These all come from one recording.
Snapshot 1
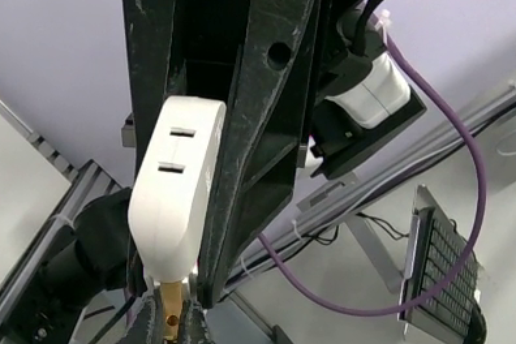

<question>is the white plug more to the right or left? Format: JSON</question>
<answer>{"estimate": "left"}</answer>
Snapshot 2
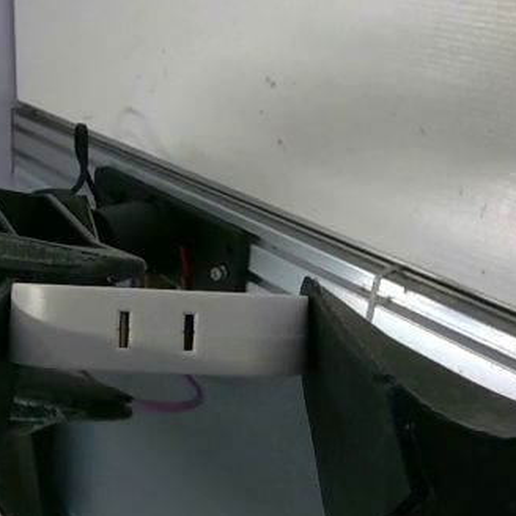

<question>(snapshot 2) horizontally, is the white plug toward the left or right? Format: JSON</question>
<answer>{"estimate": "left"}</answer>
